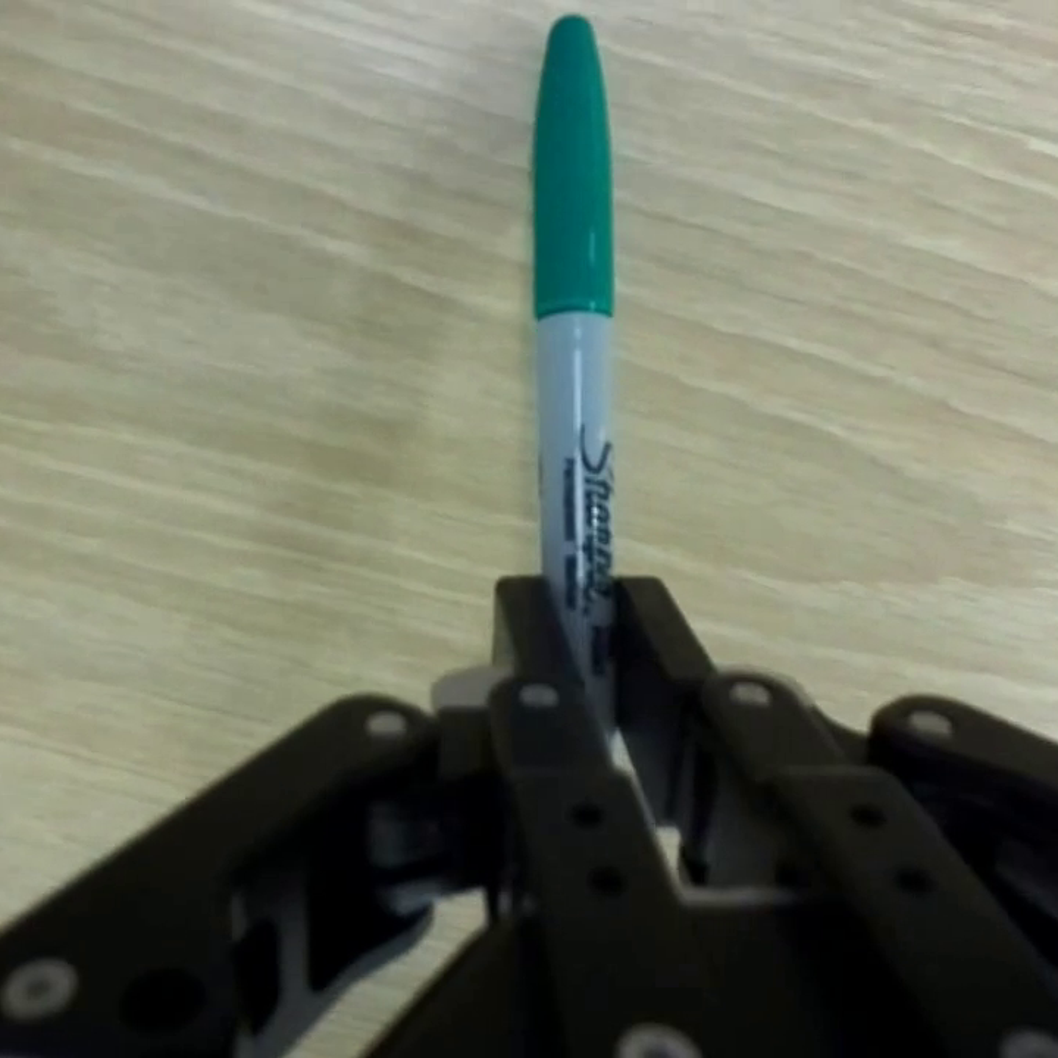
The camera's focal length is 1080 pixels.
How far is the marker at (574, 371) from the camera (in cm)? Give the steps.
Physical size ≈ 1.1 cm
Opposite edges: (537, 372), (611, 371)
Size in the image = √((611 - 537)² + (372 - 371)²) = 74 px
Depth = focal length · physical size / size in the image = 1080 · 1.1 / 74 = 16.1 cm
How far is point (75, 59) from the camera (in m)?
0.19
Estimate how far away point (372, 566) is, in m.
0.21
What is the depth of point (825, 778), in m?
0.10
